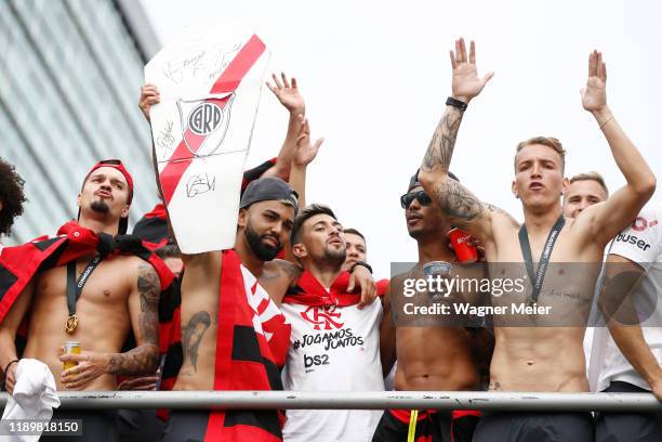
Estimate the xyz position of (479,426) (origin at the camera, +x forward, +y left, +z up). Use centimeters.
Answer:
(541, -74, -103)

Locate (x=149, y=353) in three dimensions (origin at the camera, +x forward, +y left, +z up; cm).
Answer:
(568, 95, -70)

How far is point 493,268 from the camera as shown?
5.77 m

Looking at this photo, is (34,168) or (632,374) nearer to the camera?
(632,374)

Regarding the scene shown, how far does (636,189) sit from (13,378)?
3.26 m

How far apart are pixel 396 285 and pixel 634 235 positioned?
5.62 feet

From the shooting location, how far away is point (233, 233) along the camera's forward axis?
215 inches

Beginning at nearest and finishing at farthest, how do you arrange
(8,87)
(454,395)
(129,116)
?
(454,395), (8,87), (129,116)

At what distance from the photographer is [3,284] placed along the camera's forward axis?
5.85 metres

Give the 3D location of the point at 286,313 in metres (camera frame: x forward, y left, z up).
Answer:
(6.51, 0.27, -0.56)

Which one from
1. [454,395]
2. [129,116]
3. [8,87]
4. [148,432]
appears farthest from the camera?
[129,116]

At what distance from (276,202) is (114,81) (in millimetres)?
59512

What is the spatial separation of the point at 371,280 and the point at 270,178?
947mm

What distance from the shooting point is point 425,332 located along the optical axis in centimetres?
640

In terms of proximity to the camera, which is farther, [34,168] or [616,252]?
[34,168]

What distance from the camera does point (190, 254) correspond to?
219 inches

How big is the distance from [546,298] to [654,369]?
26.4 inches

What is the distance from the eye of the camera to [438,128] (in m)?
6.09

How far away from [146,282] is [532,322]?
2.13 m

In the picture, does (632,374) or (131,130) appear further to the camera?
(131,130)

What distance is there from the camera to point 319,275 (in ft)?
22.9

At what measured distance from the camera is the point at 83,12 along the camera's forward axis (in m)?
60.2

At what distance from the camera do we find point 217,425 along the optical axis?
5.28 metres
